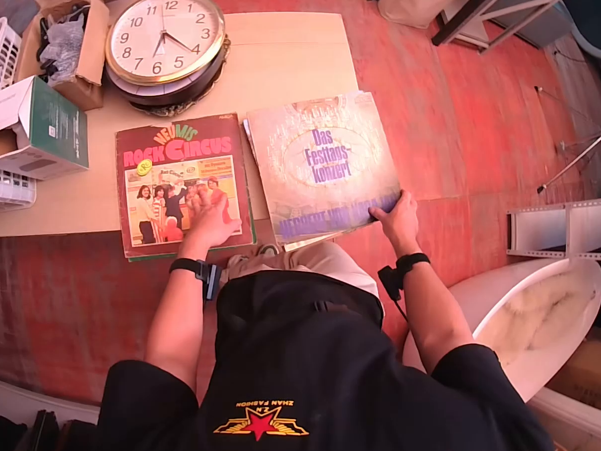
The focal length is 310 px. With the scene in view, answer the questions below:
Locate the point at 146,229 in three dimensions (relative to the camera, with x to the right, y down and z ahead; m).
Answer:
(-0.353, 0.014, 0.649)

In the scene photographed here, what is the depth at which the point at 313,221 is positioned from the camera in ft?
2.25

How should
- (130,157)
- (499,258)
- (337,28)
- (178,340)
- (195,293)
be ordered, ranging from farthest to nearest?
(499,258), (337,28), (130,157), (195,293), (178,340)

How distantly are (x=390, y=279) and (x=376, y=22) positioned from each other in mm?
1671

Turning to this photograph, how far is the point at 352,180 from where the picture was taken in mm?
700

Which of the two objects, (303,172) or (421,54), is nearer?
(303,172)

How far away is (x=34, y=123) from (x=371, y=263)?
4.807 feet

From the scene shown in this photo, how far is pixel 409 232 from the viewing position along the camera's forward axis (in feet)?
2.01

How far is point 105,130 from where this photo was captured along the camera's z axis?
24.81 inches

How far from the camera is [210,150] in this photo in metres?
0.68

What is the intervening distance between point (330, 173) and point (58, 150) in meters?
0.60

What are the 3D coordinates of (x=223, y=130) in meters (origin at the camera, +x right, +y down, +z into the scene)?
(-0.179, -0.223, 0.685)

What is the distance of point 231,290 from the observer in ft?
1.97

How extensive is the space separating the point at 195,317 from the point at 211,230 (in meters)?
0.17

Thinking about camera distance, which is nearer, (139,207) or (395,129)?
(139,207)

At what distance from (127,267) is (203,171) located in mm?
968

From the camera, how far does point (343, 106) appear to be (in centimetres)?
69.5

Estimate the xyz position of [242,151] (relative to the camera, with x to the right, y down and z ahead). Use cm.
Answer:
(-13.5, -17.1, 69.3)

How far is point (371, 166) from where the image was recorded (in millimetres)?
706

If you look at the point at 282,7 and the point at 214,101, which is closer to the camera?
the point at 214,101

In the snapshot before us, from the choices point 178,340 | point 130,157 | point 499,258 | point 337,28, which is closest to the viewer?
point 178,340

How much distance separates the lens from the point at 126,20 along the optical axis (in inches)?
21.17

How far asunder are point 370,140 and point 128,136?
0.59 metres
